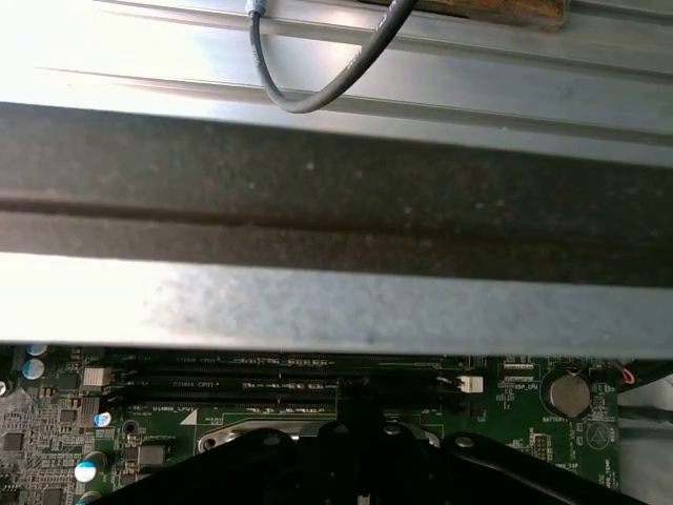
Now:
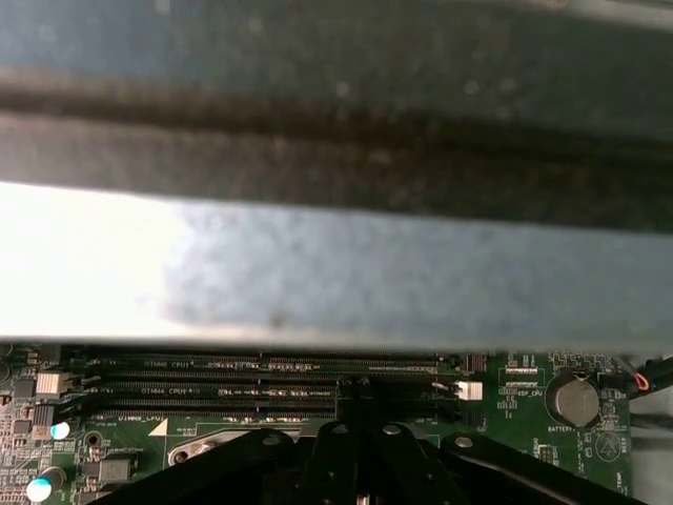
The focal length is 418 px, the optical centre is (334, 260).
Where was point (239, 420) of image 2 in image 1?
[261, 410]
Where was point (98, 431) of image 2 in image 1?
[135, 420]
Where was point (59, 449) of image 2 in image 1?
[100, 436]
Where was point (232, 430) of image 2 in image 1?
[256, 420]
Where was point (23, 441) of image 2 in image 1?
[69, 428]
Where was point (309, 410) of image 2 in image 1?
[325, 402]
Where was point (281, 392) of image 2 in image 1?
[299, 386]
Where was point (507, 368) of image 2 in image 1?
[505, 364]
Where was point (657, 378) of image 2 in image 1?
[643, 374]
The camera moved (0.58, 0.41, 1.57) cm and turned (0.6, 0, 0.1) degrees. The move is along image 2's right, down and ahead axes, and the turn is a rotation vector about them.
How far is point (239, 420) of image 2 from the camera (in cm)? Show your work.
Match in image 1: (261, 410)
Lens distortion: small
Corrected for the turn = (261, 410) rotated by (-0.6, 0, -0.1) degrees = (261, 415)
Disparity in x = 261 − 239 = 22 px
Pixels from centre = 261 − 334 = -73 px
Depth = (focal length × move right − pixels from centre × move ahead) / disparity = (418 × 0.58 − (-73) × 1.57) / 22 = (242.44 − (-114.61)) / 22 = 357.05 / 22 = 16.2 cm
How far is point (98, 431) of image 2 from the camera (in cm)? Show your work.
Match in image 1: (135, 420)
Lens distortion: small
Corrected for the turn = (135, 420) rotated by (-0.6, 0, -0.1) degrees = (134, 425)
Disparity in x = 134 − 98 = 36 px
Pixels from centre = 134 − 334 = -200 px
Depth = (focal length × move right − pixels from centre × move ahead) / disparity = (418 × 0.58 − (-200) × 1.57) / 36 = (242.44 − (-314)) / 36 = 556.44 / 36 = 15.5 cm
